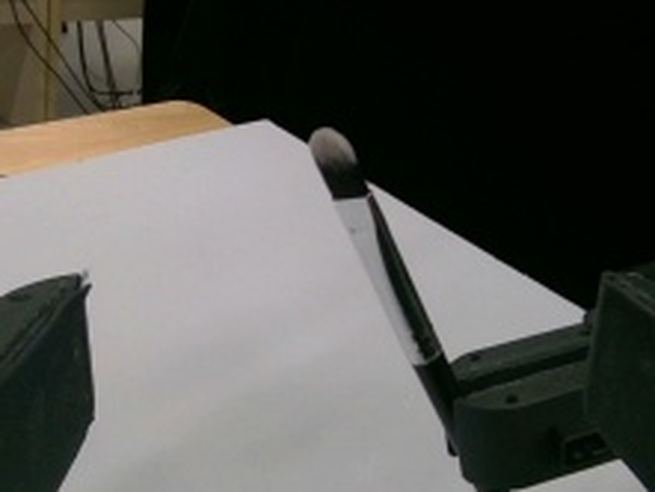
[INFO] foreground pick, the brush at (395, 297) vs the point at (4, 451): The point at (4, 451)
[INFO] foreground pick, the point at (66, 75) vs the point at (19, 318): The point at (19, 318)
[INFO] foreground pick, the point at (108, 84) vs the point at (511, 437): The point at (511, 437)
